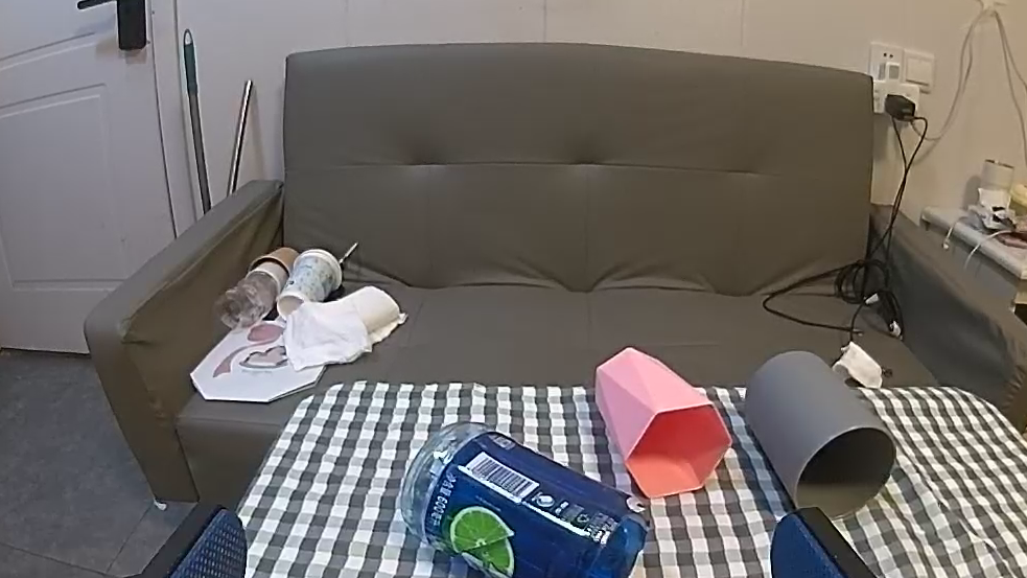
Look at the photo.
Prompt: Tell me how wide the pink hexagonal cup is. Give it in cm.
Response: 6.0 cm

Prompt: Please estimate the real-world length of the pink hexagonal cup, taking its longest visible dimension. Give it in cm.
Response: 10.5 cm

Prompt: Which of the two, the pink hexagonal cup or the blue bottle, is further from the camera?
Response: the pink hexagonal cup

